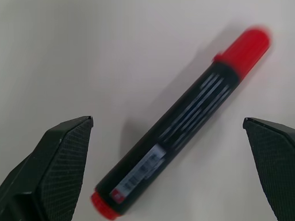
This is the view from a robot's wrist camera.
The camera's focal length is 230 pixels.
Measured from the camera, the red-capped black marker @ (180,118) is 0.115 m away.
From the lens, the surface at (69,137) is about 0.074 m away.
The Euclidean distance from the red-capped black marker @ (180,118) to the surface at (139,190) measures 0.041 m.
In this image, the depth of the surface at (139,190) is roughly 0.112 m.
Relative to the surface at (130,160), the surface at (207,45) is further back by 0.023 m.
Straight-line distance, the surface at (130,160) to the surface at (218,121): 0.056 m.
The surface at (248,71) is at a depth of 0.123 m.
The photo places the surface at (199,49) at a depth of 0.136 m.
